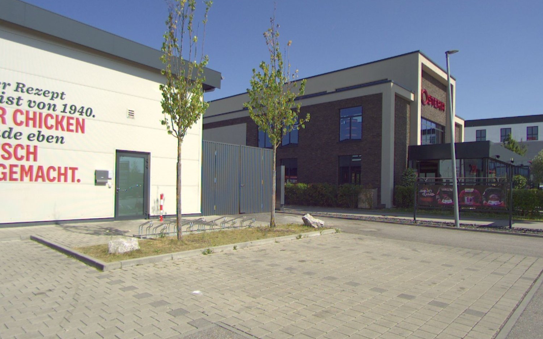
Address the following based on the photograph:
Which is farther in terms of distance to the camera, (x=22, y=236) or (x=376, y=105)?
(x=376, y=105)

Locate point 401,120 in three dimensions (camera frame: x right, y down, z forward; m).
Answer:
(8.13, -2.94, 23.03)

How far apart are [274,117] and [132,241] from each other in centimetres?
534

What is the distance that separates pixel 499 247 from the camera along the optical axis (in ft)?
28.2

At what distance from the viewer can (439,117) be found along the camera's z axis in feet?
93.8

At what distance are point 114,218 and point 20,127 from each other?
378cm

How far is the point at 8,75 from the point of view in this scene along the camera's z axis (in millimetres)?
9563

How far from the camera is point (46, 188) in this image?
10.2m

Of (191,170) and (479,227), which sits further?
(191,170)

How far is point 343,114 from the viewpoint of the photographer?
2294 centimetres

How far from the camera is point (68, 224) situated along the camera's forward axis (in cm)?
979

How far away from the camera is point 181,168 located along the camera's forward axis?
45.6 ft

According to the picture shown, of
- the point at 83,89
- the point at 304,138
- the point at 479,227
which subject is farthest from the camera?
the point at 304,138

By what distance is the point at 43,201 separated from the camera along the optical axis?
33.2 ft

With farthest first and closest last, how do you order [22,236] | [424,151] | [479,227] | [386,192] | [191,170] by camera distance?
1. [424,151]
2. [386,192]
3. [191,170]
4. [479,227]
5. [22,236]

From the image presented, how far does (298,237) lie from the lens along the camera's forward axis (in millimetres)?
9073

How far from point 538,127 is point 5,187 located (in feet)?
277

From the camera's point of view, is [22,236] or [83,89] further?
[83,89]

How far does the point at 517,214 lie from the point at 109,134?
1679 cm

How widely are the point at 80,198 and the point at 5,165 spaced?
7.19ft

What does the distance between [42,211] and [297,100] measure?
8.08m

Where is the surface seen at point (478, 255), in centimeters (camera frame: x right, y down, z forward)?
(424, 171, 754)

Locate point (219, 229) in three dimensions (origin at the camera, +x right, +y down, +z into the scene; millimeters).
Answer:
(-1398, 1530, 9389)
